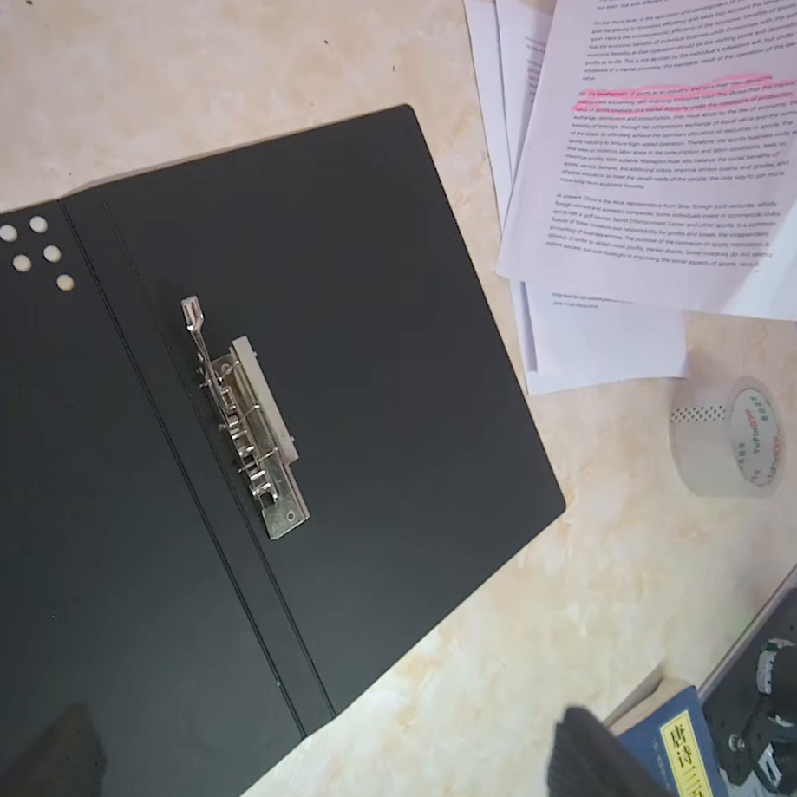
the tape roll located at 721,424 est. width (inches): 4.2
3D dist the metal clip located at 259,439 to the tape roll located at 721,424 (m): 0.404
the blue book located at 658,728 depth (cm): 44.8
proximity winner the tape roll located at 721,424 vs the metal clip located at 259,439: metal clip
